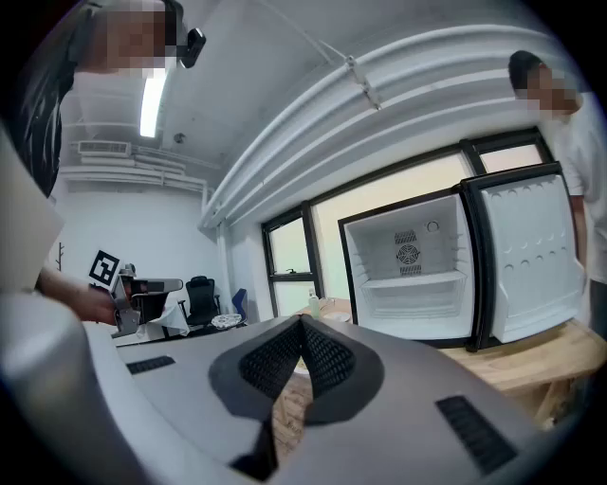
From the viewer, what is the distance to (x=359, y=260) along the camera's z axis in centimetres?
53.5

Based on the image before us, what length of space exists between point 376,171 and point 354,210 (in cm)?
41.9

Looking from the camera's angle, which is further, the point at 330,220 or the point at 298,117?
the point at 330,220

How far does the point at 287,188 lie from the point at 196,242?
1.958 metres

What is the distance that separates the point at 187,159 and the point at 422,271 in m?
3.211

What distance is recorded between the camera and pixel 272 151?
3.627 ft

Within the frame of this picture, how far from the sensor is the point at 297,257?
182.6 centimetres

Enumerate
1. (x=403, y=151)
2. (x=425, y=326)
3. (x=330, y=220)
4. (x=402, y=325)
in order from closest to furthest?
(x=425, y=326), (x=402, y=325), (x=403, y=151), (x=330, y=220)

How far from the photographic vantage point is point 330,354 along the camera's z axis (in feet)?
0.229

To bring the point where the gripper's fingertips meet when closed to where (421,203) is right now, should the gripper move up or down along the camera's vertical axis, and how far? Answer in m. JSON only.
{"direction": "up", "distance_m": 0.174}

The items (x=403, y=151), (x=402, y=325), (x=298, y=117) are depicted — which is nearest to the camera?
(x=402, y=325)

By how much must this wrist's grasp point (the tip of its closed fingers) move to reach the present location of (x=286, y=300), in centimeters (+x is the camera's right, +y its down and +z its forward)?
(-22.5, 73.5, 183.0)

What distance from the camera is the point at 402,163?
980 mm

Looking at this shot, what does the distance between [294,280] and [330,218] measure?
0.904m

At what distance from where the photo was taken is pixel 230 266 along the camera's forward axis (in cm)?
233.3

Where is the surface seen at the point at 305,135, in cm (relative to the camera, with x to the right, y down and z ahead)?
(1.8, -81.2, 91.3)

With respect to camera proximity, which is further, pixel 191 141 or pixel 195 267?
pixel 195 267

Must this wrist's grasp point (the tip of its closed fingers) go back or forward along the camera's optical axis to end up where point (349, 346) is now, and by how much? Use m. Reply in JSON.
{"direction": "back", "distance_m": 0.045}

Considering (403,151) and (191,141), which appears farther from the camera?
(191,141)

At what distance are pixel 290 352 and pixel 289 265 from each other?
6.084 feet

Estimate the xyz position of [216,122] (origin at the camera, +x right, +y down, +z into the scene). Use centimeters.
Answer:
(-117.4, -166.2, 140.8)

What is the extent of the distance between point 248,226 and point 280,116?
1.556m

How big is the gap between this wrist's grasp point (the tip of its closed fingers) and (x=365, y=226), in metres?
0.501

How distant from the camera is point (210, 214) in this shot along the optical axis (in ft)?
6.359

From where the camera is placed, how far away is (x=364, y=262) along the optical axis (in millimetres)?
573

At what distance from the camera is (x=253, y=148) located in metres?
0.956

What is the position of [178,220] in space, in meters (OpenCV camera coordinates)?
(-2.165, -0.432, 2.011)
